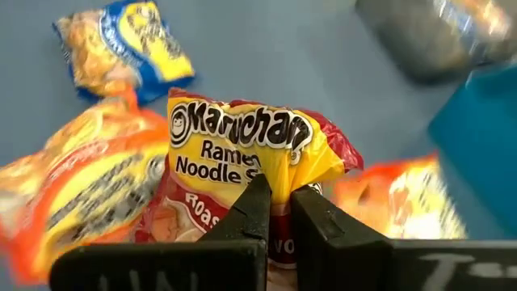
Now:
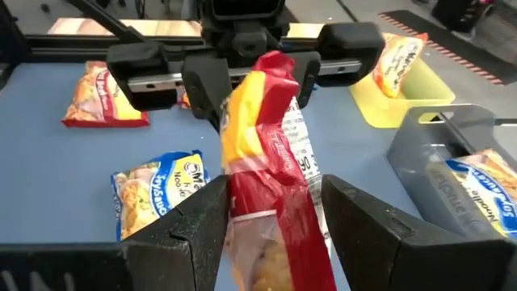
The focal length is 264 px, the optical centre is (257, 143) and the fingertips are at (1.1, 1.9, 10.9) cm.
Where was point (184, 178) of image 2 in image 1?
[138, 20]
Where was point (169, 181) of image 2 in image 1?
[120, 22]
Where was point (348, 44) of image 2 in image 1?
out of view
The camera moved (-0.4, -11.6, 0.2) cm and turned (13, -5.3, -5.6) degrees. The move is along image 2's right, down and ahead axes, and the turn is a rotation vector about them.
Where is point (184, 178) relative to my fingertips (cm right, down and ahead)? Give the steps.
Match in image 1: (138, 20)
Lens distortion: small
Without the rotation = (138, 20) rotated by (-13, 5.3, 5.6) degrees = (182, 81)
Shift in y = 81 - 178 = -97 px
Pixels from centre = 81 - 143 = -62 px
Depth = (focal length * move down - pixels from centre * move ahead) / shift = (264 * (-11.6) - (-62) * 0.2) / (-97) = (-3062.4 - (-12.4)) / (-97) = -3050 / (-97) = 31.4 cm
Right of the camera = (x - centre x) * depth / focal length = (184 - 257) * 31.4 / 264 = -8.7 cm
Down from the camera = (y - centre y) * depth / focal length = (178 - 143) * 31.4 / 264 = 4.2 cm
Offset = (right, down, depth) - fingertips = (-8.7, 4.2, 31.4) - (1.1, 1.9, 10.9) = (-9.8, 2.3, 20.5) cm
Would the fingertips close on that exact spot? no
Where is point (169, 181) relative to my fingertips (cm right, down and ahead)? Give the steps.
Match in image 1: (120, 22)
Lens distortion: small
Without the rotation = (120, 22) rotated by (-13, 5.3, 5.6) degrees = (167, 82)
Shift in y = 82 - 181 = -99 px
Pixels from centre = 82 - 143 = -61 px
Depth = (focal length * move down - pixels from centre * move ahead) / shift = (264 * (-11.6) - (-61) * 0.2) / (-99) = (-3062.4 - (-12.2)) / (-99) = -3050.2 / (-99) = 30.8 cm
Right of the camera = (x - centre x) * depth / focal length = (169 - 257) * 30.8 / 264 = -10.3 cm
Down from the camera = (y - centre y) * depth / focal length = (181 - 143) * 30.8 / 264 = 4.4 cm
Offset = (right, down, depth) - fingertips = (-10.3, 4.4, 30.8) - (1.1, 1.9, 10.9) = (-11.4, 2.5, 19.9) cm
Would the fingertips close on that exact spot? no
